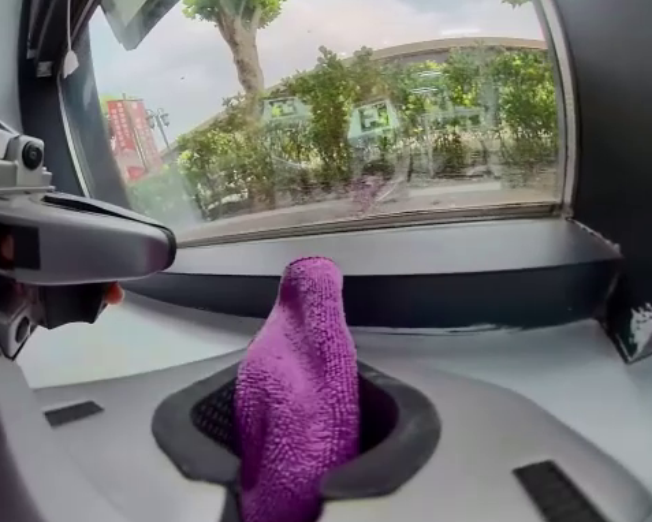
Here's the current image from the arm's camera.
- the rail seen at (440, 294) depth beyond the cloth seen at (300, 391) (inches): 2.2
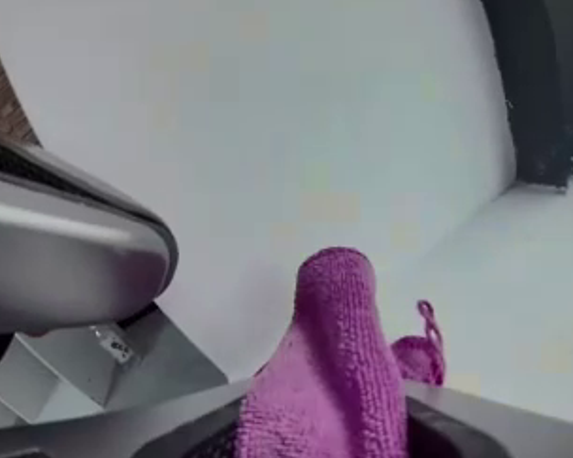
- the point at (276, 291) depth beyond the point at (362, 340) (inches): 3.2
